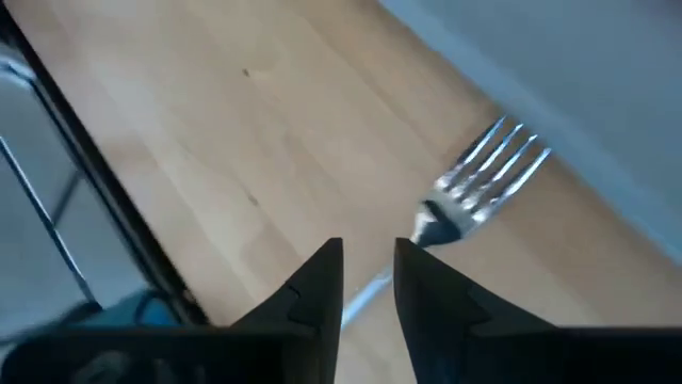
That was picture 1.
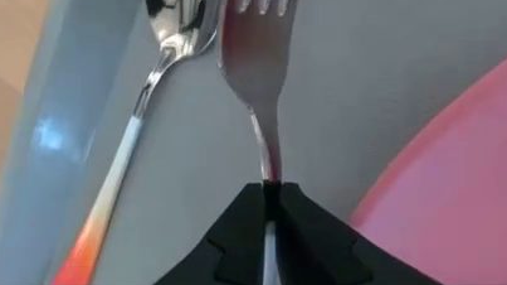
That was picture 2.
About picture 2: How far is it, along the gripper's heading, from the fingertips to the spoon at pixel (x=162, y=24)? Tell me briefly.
5.0 centimetres or so.
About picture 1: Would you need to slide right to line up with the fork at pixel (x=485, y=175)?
yes
